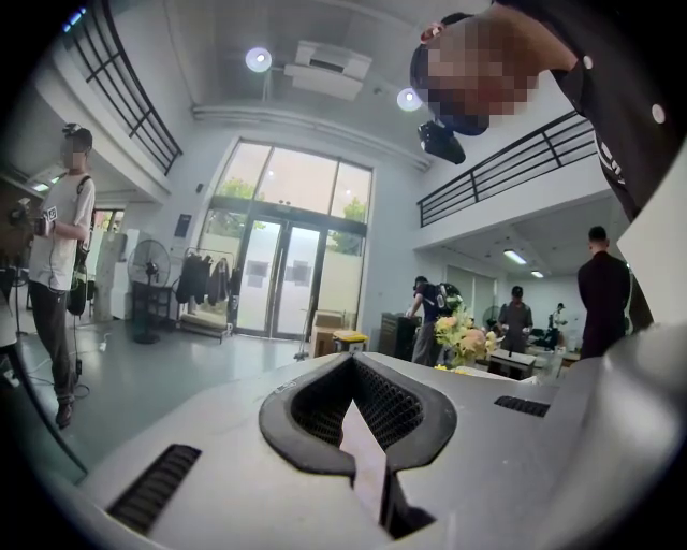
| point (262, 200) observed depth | 2.95 m |
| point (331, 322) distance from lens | 2.76 m |
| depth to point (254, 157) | 2.95 m |
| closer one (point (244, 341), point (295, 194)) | point (244, 341) |
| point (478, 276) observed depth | 4.51 m |
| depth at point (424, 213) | 3.60 m |
